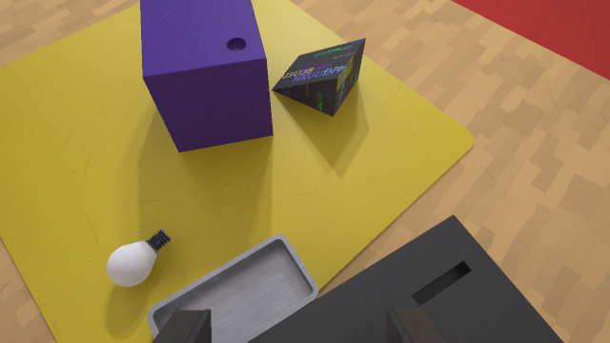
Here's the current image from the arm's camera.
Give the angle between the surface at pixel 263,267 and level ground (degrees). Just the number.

0

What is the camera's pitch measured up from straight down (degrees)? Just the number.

31

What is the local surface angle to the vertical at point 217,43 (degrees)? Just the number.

90

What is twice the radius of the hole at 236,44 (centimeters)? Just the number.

1.2

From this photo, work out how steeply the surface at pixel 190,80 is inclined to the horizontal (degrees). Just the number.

90

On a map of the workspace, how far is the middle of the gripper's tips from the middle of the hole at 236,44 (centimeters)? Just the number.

16.9

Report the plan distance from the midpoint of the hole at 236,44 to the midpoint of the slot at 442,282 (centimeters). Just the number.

17.4

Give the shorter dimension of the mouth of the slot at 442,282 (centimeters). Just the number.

0.6

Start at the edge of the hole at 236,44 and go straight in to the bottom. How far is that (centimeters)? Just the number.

0.4

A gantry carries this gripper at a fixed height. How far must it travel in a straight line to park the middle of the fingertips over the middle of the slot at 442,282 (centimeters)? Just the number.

7.3

